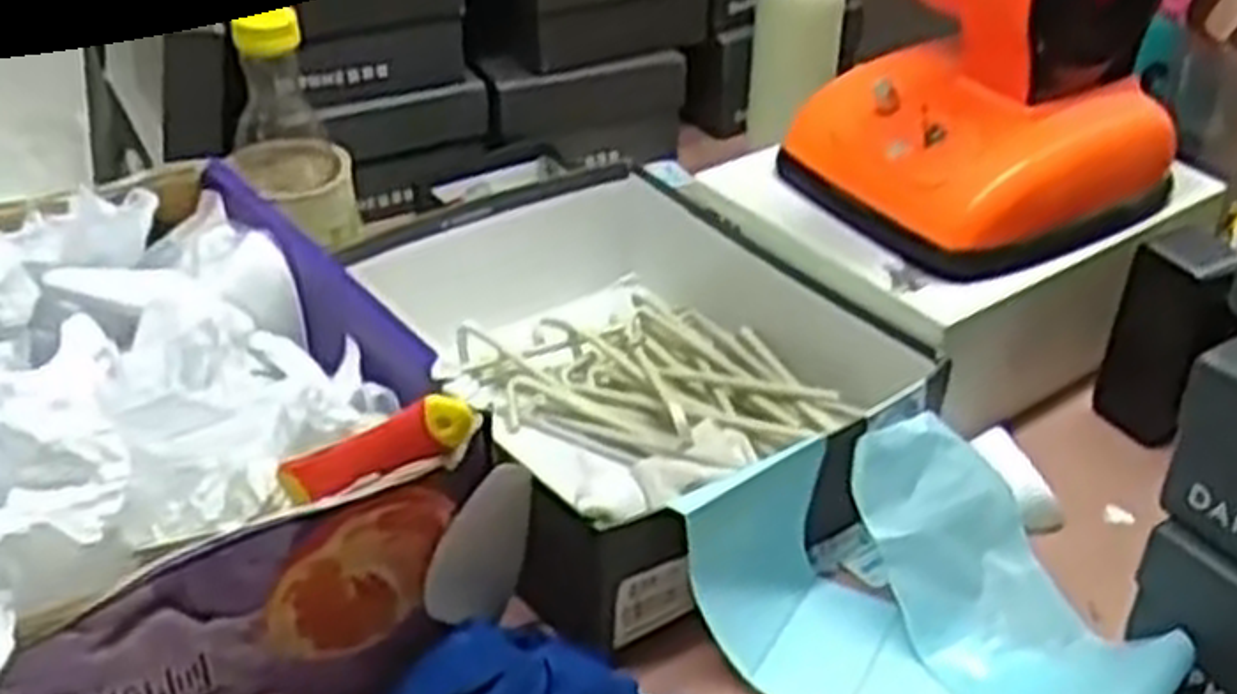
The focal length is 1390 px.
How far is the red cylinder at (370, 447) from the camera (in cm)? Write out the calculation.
Opposite edges: (287, 496), (474, 410)
Actual size ≈ 9.2 cm
Apparent size = √((474 - 287)² + (496 - 410)²) = 206 px
Distance = focal length × actual size / apparent size = 1390 × 9.2 / 206 = 62.1 cm
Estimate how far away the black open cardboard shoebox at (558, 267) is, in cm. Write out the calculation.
Opposite edges: (440, 212), (658, 632)
Actual size ≈ 28.9 cm
Apparent size = √((658 - 440)² + (632 - 212)²) = 473 px
Distance = focal length × actual size / apparent size = 1390 × 28.9 / 473 = 84.9 cm
